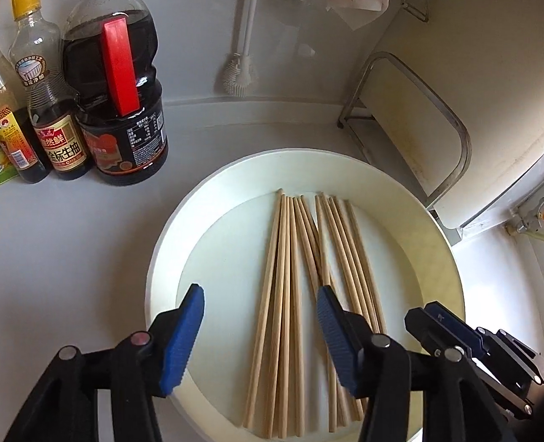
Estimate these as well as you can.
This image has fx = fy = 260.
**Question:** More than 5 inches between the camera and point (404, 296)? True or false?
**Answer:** true

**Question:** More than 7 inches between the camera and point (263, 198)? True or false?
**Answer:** true

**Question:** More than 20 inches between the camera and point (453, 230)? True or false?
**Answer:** false

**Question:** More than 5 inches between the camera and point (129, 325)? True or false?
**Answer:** true

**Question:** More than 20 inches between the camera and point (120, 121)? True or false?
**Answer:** false

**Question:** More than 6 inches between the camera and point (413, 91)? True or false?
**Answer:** true

